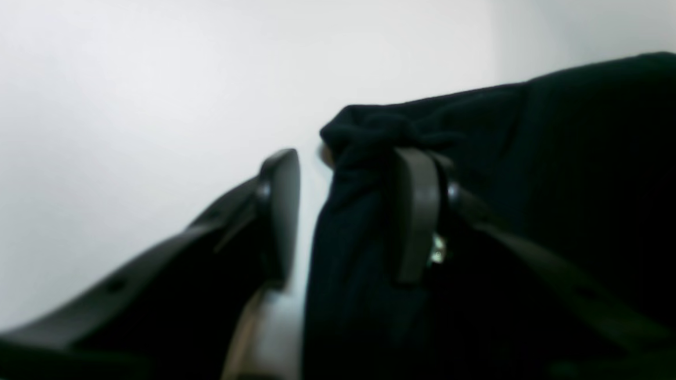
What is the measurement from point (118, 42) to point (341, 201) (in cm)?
8.7

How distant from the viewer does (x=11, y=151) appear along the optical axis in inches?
3.59

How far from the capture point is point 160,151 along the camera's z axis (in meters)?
0.10

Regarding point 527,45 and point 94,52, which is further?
point 527,45

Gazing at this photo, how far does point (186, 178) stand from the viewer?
0.347 feet

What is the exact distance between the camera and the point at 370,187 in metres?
0.11

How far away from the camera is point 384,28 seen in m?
0.13

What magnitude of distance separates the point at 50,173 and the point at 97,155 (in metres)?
0.01

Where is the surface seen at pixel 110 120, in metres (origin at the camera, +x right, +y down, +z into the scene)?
(-0.070, -0.021, 0.099)

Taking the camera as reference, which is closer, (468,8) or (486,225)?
(486,225)

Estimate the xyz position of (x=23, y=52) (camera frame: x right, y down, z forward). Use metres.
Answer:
(-0.091, -0.040, 0.092)

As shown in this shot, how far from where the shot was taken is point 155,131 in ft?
0.34

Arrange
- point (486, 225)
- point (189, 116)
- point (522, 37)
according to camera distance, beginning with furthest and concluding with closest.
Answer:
point (522, 37)
point (189, 116)
point (486, 225)

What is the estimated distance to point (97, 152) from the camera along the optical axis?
0.10 metres

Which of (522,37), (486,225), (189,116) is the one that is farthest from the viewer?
(522,37)

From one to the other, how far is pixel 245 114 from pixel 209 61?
0.83 inches

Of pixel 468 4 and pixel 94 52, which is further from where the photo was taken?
pixel 468 4

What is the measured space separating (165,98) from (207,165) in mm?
25

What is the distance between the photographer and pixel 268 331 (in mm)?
108

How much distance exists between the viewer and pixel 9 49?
0.299 ft

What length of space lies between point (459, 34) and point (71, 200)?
6.36 inches

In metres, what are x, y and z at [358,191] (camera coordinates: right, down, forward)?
(0.007, 0.000, 0.109)

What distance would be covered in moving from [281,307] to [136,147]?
7.0cm
